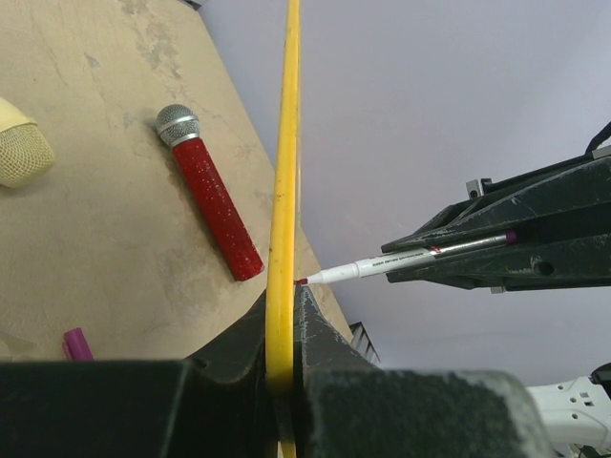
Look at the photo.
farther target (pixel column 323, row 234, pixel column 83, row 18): pixel column 323, row 234
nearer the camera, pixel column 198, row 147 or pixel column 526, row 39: pixel column 198, row 147
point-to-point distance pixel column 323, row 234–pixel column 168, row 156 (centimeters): 37.8
